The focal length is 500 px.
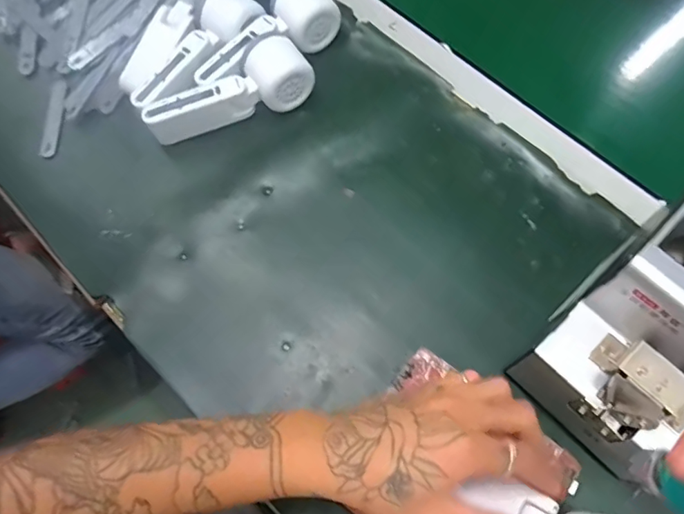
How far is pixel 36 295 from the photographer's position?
31.79 inches

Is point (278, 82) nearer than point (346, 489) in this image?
No

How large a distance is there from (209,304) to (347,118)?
0.239 meters

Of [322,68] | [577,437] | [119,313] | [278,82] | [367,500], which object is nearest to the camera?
[367,500]

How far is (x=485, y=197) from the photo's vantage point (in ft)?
1.608

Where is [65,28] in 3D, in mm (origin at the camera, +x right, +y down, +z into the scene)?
(-307, -253, 585)

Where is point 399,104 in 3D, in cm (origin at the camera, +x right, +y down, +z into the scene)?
(6.1, -15.8, 53.5)

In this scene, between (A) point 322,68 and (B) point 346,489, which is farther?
(A) point 322,68

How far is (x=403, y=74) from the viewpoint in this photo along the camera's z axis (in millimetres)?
547

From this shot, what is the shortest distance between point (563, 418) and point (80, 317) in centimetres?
76.4

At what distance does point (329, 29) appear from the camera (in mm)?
554

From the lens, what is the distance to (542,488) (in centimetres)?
31.8

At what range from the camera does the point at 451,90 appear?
54.1cm

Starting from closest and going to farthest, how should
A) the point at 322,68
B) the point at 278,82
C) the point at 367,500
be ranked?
1. the point at 367,500
2. the point at 278,82
3. the point at 322,68

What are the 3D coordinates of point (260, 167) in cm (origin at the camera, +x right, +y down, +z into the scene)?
(-8.0, -8.8, 50.5)

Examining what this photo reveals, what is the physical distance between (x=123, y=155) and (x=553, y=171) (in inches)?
17.22

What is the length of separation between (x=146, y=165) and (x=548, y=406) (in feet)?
1.471

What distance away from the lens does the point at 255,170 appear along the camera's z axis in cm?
50.4

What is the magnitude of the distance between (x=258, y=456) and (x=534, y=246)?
313 mm

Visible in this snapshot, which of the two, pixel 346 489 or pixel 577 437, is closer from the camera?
pixel 346 489

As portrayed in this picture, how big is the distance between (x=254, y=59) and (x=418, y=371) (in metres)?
0.346

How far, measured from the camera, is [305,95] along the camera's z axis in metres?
0.529

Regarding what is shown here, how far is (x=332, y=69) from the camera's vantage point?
0.558m
